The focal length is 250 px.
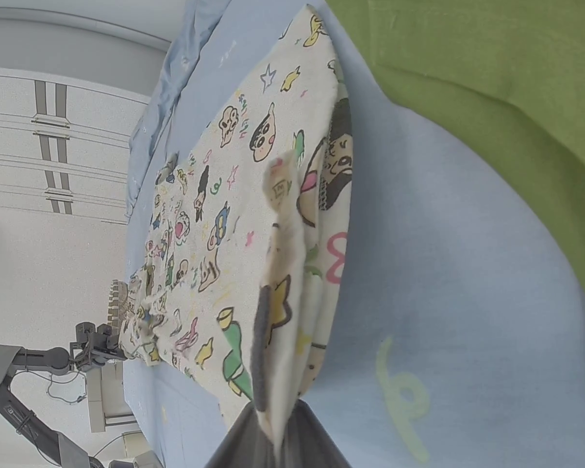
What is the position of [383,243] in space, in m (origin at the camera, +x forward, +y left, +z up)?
(0.112, -0.041, -0.004)

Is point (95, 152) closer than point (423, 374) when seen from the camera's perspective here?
No

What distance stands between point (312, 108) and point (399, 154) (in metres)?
0.052

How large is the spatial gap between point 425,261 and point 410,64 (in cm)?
7.2

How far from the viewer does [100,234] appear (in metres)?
2.122

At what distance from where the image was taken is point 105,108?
1109mm

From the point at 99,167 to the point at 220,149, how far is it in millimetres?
1842

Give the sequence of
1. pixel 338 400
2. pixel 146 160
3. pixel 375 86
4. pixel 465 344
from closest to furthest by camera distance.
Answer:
1. pixel 465 344
2. pixel 338 400
3. pixel 375 86
4. pixel 146 160

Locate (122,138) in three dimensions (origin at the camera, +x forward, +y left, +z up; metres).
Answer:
(1.330, 1.038, 0.631)

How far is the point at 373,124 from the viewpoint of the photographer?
0.128m

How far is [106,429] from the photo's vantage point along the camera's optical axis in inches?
74.92

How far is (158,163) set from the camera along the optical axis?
0.679 metres

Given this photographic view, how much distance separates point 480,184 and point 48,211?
2.862m

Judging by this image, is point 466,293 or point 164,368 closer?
point 466,293

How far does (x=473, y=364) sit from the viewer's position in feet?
0.235

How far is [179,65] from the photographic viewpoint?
1.825ft

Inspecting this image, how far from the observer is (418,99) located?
8.1 centimetres

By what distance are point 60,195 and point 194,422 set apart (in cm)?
234.6

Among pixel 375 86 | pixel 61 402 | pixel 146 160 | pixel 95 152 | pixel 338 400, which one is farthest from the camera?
pixel 61 402

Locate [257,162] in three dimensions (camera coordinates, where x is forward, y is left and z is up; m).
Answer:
(0.182, 0.025, 0.052)

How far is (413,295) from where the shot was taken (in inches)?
3.78

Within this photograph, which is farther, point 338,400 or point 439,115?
point 338,400

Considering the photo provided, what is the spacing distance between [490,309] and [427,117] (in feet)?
0.230
